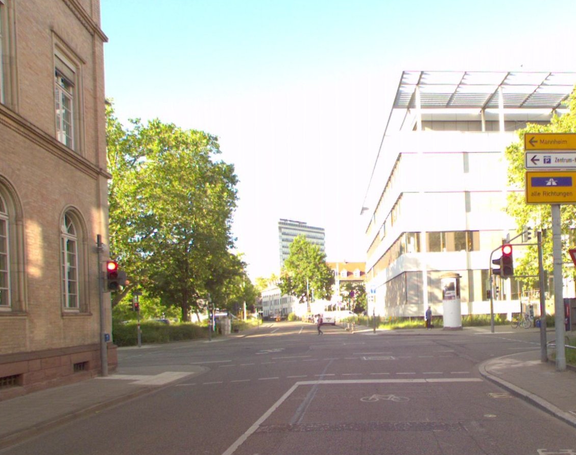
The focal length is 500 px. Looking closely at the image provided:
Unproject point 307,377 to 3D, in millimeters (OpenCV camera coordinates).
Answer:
(550, 3609, 11844)

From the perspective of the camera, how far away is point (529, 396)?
7784 millimetres

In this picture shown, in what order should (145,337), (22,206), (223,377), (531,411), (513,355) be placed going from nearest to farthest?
(531,411) < (22,206) < (223,377) < (513,355) < (145,337)

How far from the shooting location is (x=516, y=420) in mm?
6323

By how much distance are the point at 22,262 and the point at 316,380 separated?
6.92 metres

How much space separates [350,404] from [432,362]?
699 cm

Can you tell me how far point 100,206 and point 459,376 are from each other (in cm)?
1143

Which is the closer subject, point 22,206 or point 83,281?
point 22,206

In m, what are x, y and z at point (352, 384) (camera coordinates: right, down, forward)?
(1.44, 3.32, 10.28)

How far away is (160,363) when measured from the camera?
1921 centimetres

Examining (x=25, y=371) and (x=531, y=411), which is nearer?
(x=531, y=411)

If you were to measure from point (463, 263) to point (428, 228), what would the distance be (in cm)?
474

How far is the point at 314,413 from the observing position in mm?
7351

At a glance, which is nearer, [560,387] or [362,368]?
[560,387]

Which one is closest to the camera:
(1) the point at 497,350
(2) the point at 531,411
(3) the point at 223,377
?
(2) the point at 531,411

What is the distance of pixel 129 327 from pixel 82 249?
22417mm

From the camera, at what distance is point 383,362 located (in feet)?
47.3

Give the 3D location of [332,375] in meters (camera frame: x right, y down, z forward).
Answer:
(1.15, 3.62, 11.97)

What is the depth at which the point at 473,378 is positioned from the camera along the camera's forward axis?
10.6 metres

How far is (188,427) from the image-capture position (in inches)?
288

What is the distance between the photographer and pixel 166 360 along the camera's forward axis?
2038cm

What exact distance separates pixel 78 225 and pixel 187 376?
16.5 feet

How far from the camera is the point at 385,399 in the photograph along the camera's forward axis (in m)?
8.39
